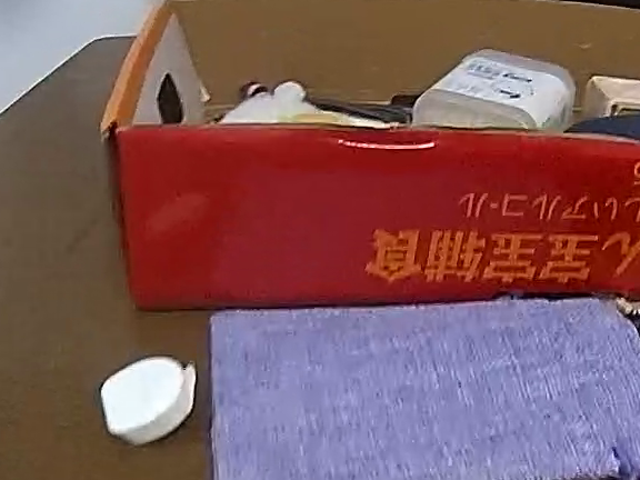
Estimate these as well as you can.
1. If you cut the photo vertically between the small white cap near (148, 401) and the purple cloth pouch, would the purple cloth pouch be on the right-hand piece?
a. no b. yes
b
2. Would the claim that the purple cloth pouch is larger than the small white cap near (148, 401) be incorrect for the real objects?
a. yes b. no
b
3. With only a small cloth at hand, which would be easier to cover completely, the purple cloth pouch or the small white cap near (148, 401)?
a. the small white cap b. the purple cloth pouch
a
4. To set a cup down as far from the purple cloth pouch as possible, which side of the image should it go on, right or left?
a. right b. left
b
